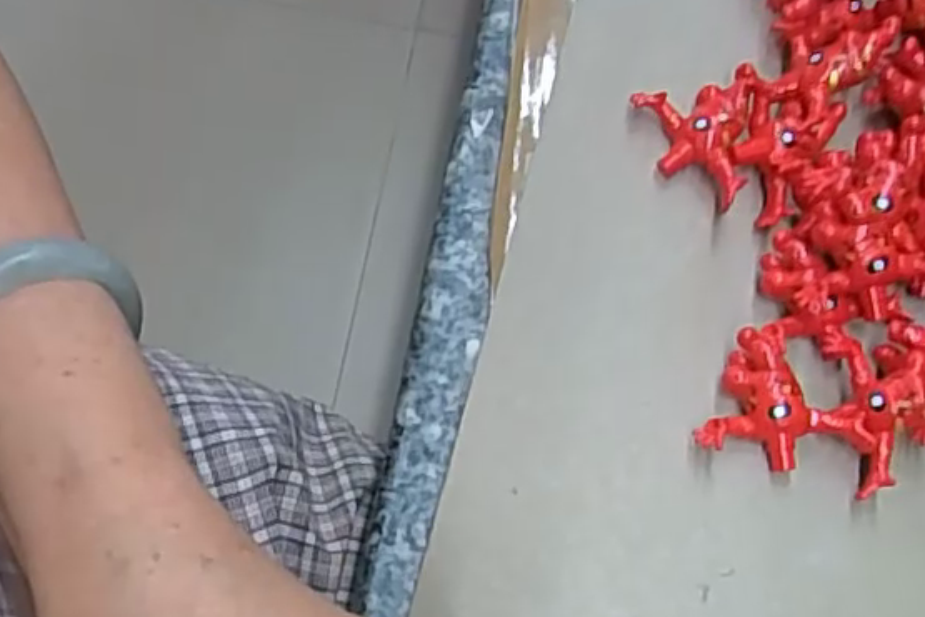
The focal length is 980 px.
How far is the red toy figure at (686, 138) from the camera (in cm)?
31.9
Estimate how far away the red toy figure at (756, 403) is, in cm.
29.4
